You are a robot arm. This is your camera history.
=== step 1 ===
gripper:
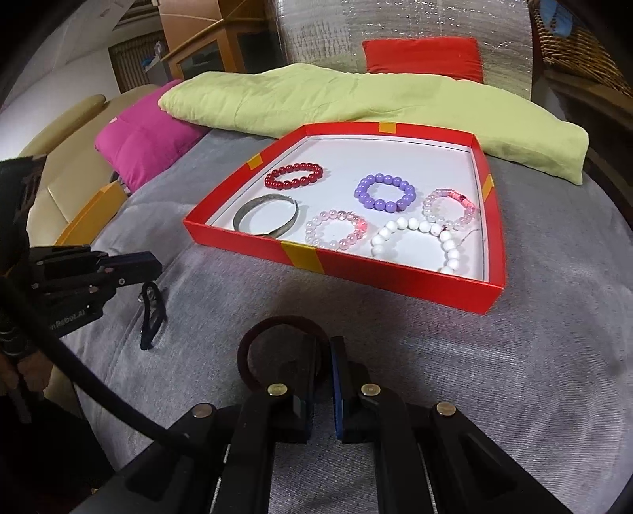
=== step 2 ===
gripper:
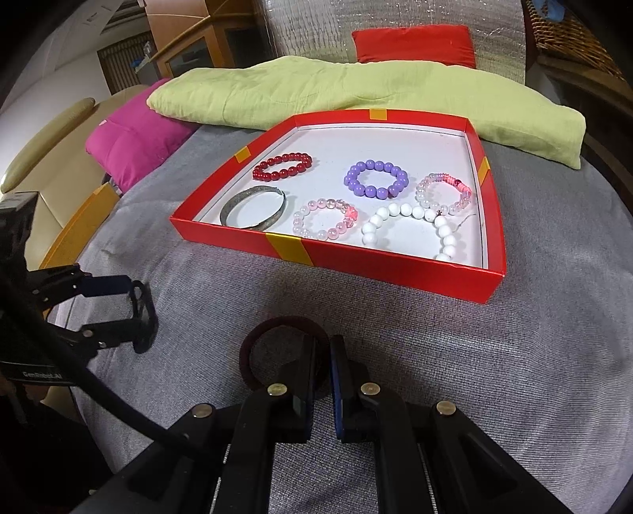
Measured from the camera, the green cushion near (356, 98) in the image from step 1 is 31 centimeters away.
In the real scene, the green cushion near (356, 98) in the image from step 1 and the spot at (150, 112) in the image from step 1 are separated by 55 centimeters, point to point.
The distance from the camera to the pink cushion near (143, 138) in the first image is 41 centimeters.
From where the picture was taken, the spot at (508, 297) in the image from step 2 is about 12 centimeters away.
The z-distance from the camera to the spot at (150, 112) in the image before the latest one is 42 centimeters.
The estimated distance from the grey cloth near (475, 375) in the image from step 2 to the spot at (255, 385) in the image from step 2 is 12 centimeters.
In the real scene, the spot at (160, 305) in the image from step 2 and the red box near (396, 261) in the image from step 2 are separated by 18 centimeters, point to point.
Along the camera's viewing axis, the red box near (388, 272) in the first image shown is 14 centimeters out.
